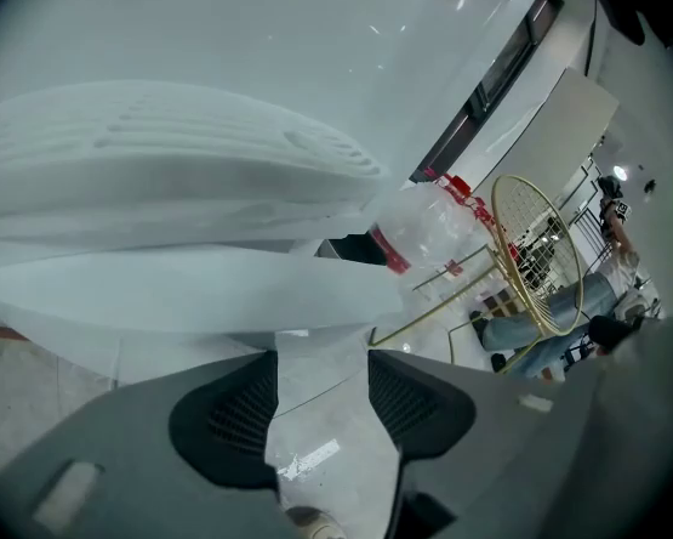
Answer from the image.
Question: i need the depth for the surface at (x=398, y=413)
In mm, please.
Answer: 70

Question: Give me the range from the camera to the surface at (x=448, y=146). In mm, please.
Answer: 1111

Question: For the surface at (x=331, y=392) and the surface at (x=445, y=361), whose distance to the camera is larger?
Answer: surface at (x=445, y=361)

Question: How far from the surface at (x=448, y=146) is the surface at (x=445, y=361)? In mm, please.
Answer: 1409

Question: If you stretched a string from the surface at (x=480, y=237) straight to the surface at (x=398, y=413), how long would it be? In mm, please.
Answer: 867

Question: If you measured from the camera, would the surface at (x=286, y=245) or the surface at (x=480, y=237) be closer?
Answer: surface at (x=286, y=245)

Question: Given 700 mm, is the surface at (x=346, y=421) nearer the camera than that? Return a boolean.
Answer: true

